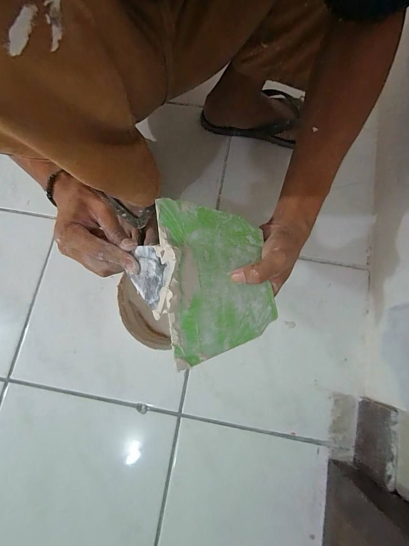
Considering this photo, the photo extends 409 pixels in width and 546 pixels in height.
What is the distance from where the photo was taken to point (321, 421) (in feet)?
1.422

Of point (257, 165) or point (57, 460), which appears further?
point (257, 165)

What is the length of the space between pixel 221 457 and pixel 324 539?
0.178m

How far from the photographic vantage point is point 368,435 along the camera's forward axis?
39.3cm

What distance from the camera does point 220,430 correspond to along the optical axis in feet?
1.423

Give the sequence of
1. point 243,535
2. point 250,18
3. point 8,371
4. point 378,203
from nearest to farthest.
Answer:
1. point 250,18
2. point 243,535
3. point 8,371
4. point 378,203

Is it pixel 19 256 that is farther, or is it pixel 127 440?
pixel 19 256

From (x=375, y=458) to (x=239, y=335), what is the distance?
11.43 inches

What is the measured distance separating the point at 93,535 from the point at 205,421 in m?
0.227

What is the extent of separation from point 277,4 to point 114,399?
0.610m

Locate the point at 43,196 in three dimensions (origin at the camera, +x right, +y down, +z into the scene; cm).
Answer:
(-32.7, -15.5, 53.5)

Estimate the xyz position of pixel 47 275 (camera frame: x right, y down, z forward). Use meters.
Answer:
(-0.297, 0.005, 0.499)

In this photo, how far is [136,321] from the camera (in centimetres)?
46.3

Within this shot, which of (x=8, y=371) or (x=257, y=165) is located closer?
(x=8, y=371)

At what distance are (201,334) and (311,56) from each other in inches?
16.12

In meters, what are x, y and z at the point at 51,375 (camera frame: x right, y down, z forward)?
(-0.263, 0.175, 0.451)

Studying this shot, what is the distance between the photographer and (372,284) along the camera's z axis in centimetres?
47.6

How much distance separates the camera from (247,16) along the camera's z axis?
347 mm

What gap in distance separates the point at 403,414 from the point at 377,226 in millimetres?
319

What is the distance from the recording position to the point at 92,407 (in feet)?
1.461

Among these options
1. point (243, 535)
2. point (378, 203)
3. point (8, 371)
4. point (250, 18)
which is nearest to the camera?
point (250, 18)

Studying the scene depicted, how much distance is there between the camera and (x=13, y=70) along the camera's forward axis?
13.8 centimetres

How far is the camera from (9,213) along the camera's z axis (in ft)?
1.732
